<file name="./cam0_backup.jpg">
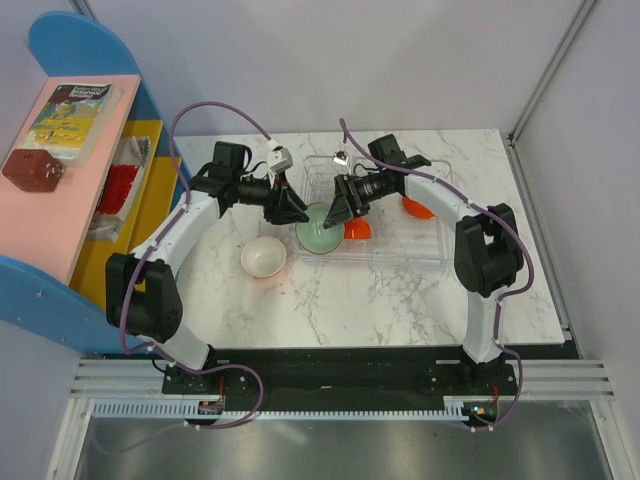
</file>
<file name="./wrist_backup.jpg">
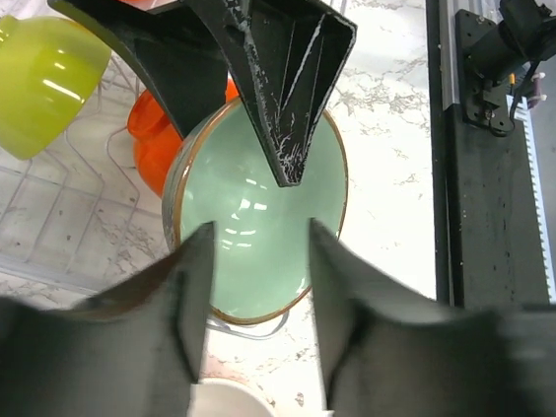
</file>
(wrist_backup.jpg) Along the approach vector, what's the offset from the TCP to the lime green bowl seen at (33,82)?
12.7 centimetres.
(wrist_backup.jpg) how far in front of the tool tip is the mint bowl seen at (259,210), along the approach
4.7 centimetres.
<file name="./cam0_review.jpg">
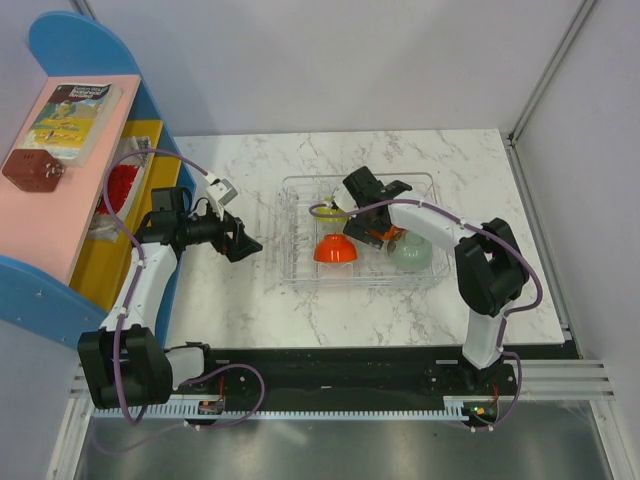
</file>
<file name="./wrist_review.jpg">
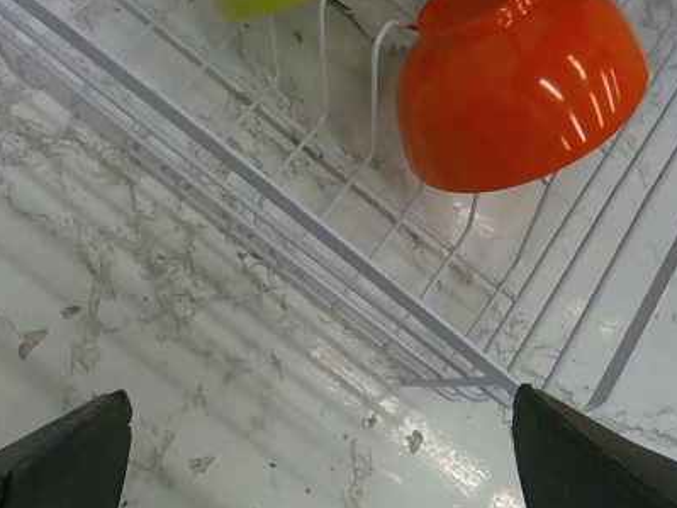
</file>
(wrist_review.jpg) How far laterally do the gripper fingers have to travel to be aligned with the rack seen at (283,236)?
1.9 centimetres to the left.
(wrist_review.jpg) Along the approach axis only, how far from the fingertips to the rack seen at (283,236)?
16.2 centimetres.
